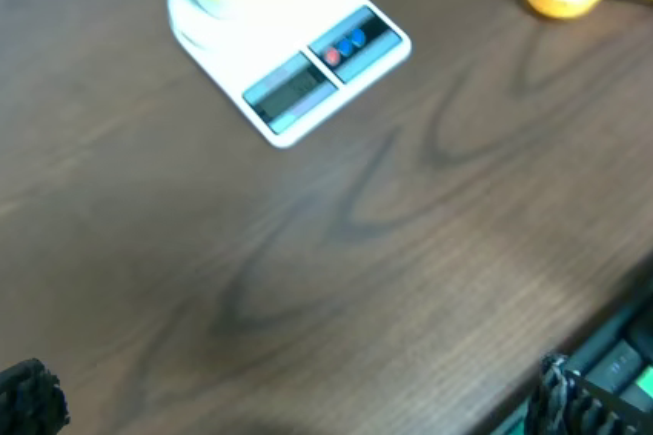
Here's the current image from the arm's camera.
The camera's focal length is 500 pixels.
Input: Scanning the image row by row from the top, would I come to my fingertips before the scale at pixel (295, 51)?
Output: no
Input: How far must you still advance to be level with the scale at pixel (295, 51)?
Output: 38.7 centimetres
